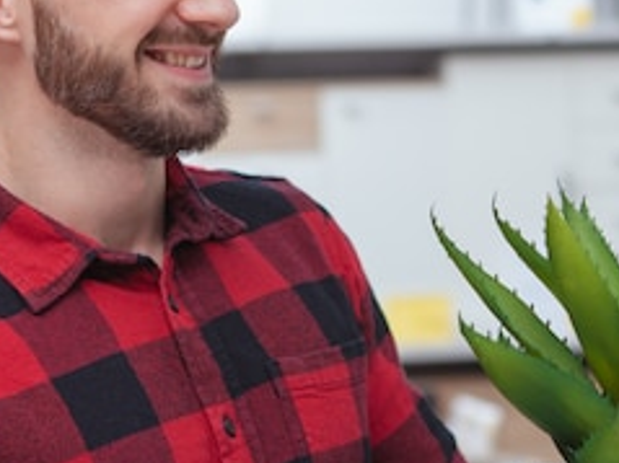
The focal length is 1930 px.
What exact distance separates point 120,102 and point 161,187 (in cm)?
14

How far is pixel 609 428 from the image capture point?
1.05 meters

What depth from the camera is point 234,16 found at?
128 centimetres

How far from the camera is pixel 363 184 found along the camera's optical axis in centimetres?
624

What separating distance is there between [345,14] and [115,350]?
5.53 m

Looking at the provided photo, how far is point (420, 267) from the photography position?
6.25m

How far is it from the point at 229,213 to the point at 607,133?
4.95 meters

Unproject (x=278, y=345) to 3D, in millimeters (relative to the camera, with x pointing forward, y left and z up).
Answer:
(1363, 22, -80)

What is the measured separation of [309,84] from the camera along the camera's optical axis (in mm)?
6244

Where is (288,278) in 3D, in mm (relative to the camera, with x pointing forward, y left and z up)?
(1422, 15, -34)

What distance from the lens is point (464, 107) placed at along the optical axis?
623 centimetres

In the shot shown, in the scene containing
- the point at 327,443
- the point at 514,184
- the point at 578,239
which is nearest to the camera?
the point at 578,239

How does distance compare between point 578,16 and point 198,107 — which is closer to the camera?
point 198,107

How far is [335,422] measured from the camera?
1353mm

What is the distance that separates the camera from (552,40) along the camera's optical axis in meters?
6.22

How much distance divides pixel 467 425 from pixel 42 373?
3058 millimetres

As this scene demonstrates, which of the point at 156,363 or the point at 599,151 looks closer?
the point at 156,363

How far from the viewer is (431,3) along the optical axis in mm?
6827

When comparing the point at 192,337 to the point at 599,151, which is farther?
the point at 599,151

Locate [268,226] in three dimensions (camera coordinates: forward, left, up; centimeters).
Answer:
(146, 3, 0)

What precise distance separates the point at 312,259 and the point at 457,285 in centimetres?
483

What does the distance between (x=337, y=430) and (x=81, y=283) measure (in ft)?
0.68

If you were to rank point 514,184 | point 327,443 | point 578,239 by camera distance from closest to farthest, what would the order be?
point 578,239 < point 327,443 < point 514,184
